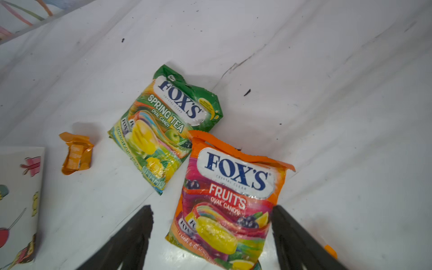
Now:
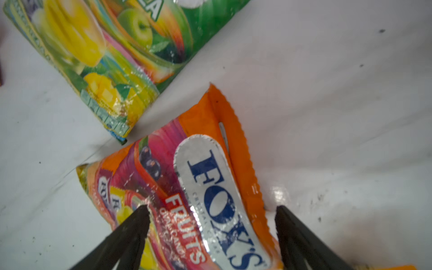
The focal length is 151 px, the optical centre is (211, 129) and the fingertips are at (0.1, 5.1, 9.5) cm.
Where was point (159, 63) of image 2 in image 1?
[182, 149]
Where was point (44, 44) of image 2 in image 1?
[128, 146]
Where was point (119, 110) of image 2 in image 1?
[161, 174]
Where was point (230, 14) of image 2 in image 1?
[212, 125]
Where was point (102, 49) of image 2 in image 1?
[156, 146]
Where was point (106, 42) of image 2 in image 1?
[159, 143]
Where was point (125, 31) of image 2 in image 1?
[168, 138]
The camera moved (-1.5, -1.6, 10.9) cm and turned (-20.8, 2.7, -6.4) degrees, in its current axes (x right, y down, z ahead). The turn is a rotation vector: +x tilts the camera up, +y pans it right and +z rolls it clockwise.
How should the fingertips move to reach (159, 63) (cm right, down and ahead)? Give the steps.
Same point in image 1: (182, 149)
Lens distortion: small, but non-square pixels can throw off triangulation
Depth by eye ≈ 10.1 cm
Right of the camera ≈ -3.5 cm
Down from the camera ≈ -4.1 cm
From the fingertips = (right, down, depth) − fingertips = (-3.5, -4.1, 10.1) − (0.1, 5.1, 9.5) = (-3.6, -9.2, 0.6) cm
Between the fingers? no
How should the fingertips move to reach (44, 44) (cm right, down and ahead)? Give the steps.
Same point in image 1: (128, 146)
Lens distortion: small
Corrected for the turn = (128, 146) rotated by (20.8, -2.7, 6.4) degrees = (117, 79)
Parallax in x = 117 − 44 = 73 px
Pixels from centre = 117 − 211 = -94 px
Depth = (focal length × move right − pixels from centre × move ahead) ÷ parallax = (151 × (-1.5) − (-94) × 10.9) ÷ 73 = (-226.5 − (-1024.6)) ÷ 73 = 798.1 ÷ 73 = 10.9 cm
Right of the camera ≈ -12.1 cm
Down from the camera ≈ -5.7 cm
From the fingertips = (right, down, depth) − fingertips = (-12.1, -5.7, 10.9) − (0.1, 5.1, 9.5) = (-12.2, -10.8, 1.4) cm
Between the fingers? no
